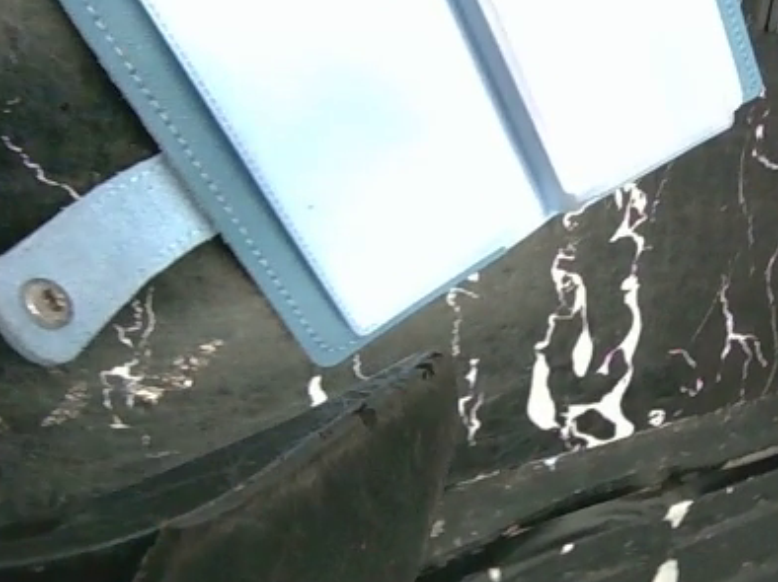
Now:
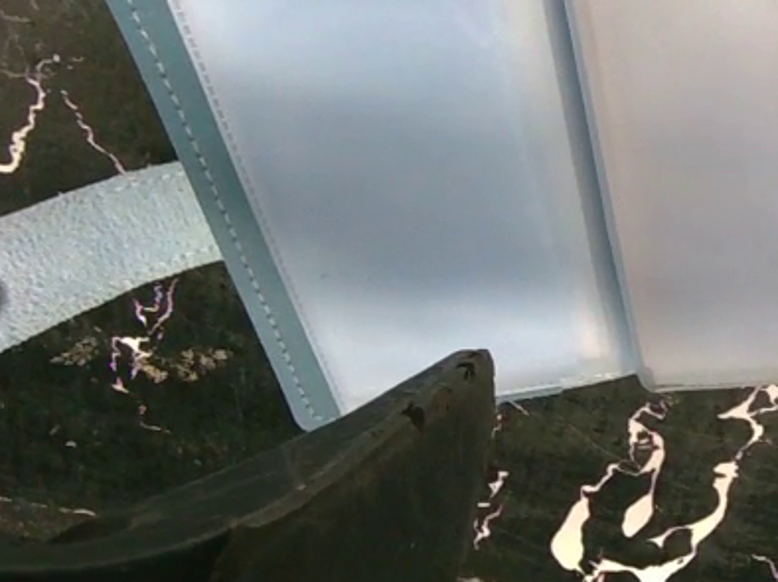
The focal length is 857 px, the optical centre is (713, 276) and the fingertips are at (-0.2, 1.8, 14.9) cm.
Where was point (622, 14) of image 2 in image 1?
out of view
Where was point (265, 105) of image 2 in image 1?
[237, 66]
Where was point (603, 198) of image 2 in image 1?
[497, 72]
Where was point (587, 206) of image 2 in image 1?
[487, 86]
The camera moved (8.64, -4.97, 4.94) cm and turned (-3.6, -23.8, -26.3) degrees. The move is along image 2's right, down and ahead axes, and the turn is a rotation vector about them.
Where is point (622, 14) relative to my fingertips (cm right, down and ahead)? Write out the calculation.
In image 1: out of view, so can't triangulate
Estimated depth ≈ 14.2 cm
Right of the camera = (x - centre x) · depth / focal length = (622 - 713) · 14.2 / 857 = -1.5 cm
Down from the camera = (y - centre y) · depth / focal length = (14 - 276) · 14.2 / 857 = -4.3 cm
Offset = (right, down, depth) - fingertips = (-1.5, -4.3, 14.2) - (-0.2, 1.8, 14.9) = (-1.3, -6.1, -0.7) cm
Between the fingers? no
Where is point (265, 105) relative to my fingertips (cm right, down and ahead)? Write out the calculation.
In image 1: (237, 66)
Lens distortion: small
With the camera's turn undone = (237, 66) rotated by (3.6, 23.8, 26.3) degrees = (755, -65)
Disparity in x = 755 - 265 = 490 px
Pixels from centre = 755 - 713 = 42 px
Depth = (focal length · move right - pixels from centre · move ahead) / disparity = (857 · 8.64 - 42 · 4.94) / 490 = (7404.48 - 207.48) / 490 = 7197 / 490 = 14.7 cm
Right of the camera = (x - centre x) · depth / focal length = (265 - 713) · 14.7 / 857 = -7.7 cm
Down from the camera = (y - centre y) · depth / focal length = (105 - 276) · 14.7 / 857 = -2.9 cm
Offset = (right, down, depth) - fingertips = (-7.7, -2.9, 14.7) - (-0.2, 1.8, 14.9) = (-7.5, -4.7, -0.2) cm
Between the fingers? no
